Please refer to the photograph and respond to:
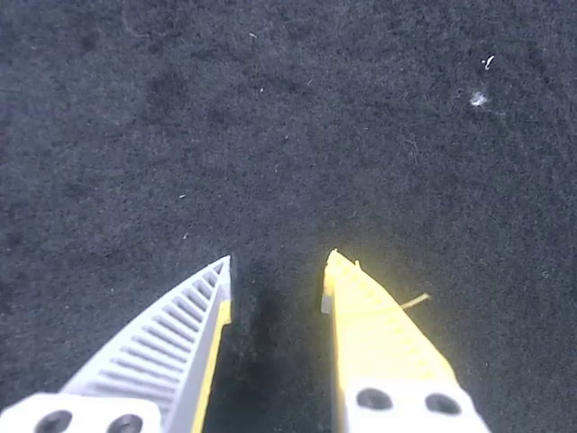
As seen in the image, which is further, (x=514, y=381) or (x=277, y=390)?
(x=514, y=381)

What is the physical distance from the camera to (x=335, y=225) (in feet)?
0.538

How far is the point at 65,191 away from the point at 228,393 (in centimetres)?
9.2

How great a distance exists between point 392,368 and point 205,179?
0.311 ft

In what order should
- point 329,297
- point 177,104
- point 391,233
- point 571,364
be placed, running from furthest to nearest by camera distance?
1. point 571,364
2. point 391,233
3. point 177,104
4. point 329,297

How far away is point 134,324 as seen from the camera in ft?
0.309

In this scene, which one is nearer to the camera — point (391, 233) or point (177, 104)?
point (177, 104)

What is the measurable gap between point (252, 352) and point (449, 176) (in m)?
0.112

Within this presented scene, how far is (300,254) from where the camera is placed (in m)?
0.160

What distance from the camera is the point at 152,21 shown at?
14.4 centimetres

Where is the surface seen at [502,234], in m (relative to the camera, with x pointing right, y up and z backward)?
(0.098, -0.008, -0.187)

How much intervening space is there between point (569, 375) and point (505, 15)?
0.173 m

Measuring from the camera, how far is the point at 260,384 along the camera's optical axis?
6.08 inches

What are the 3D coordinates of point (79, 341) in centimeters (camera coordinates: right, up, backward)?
(-7.0, -4.2, -13.7)

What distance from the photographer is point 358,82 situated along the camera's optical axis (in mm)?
167

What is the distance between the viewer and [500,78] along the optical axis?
0.614ft

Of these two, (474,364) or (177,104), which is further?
(474,364)

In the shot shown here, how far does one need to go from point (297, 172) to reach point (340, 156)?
2.0 centimetres

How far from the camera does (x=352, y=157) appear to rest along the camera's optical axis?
6.55 inches

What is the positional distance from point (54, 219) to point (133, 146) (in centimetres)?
3.5

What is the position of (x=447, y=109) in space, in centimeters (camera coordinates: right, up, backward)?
(7.0, 4.7, -17.9)

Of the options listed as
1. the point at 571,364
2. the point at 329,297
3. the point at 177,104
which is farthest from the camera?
the point at 571,364

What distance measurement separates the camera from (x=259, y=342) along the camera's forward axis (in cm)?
15.5
